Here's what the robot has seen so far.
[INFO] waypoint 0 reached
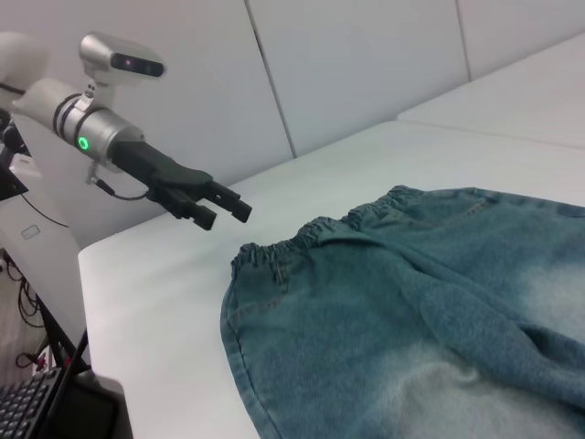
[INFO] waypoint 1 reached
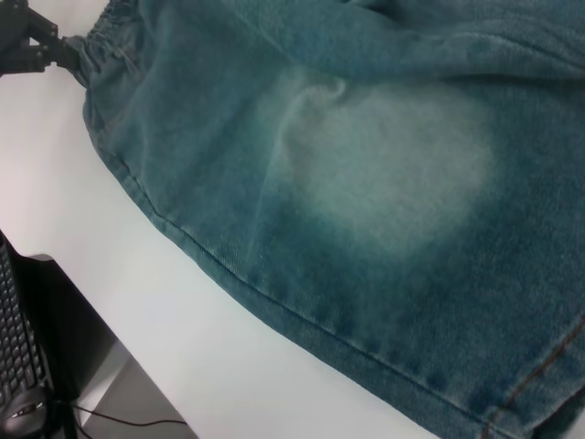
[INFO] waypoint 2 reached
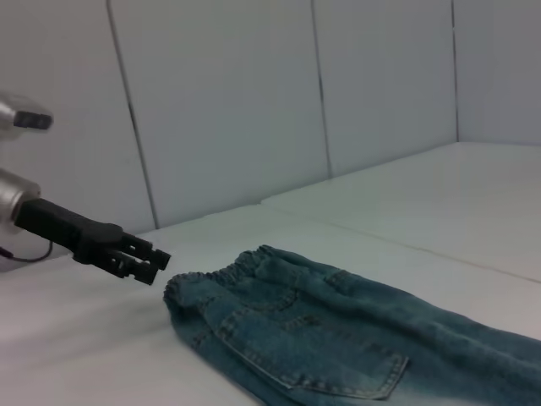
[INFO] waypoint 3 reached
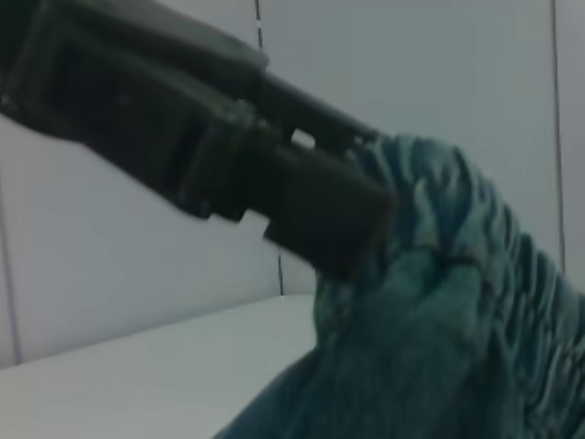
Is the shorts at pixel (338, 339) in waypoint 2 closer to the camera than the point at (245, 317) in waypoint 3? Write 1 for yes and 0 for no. 1
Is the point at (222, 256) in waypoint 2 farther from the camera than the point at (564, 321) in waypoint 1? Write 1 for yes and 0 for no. 1
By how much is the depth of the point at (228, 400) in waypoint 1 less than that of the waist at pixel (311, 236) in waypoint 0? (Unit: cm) 30.2
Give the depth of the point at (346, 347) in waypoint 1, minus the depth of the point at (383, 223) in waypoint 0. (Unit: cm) -33.0
